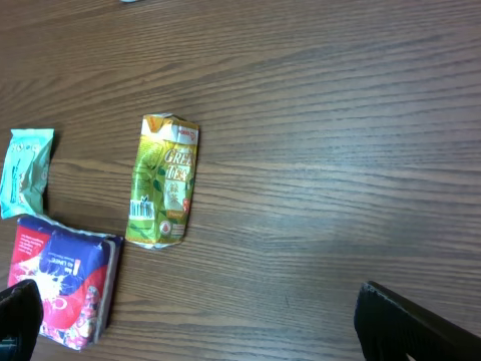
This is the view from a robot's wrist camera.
Question: In the direction the gripper is pointing, how far off is the green packet at pixel column 166, row 153? No need to be exact. Use a full sentence.
Answer: Projected onto the approach axis, the distance from the fingertips to the green packet at pixel column 166, row 153 comes to 24 centimeters.

Question: Is the teal packet at pixel column 24, row 175 still farther away than 20 centimeters along the line the tool tip is pointing? (Y/N)
Answer: Y

Question: Would lining up on the teal packet at pixel column 24, row 175 mean heading right? (Y/N)
Answer: N

Question: Does the green packet at pixel column 166, row 153 lie on the left-hand or right-hand side of the gripper? Use a full sentence.
Answer: The side of the gripper that the green packet at pixel column 166, row 153 is on is the left.

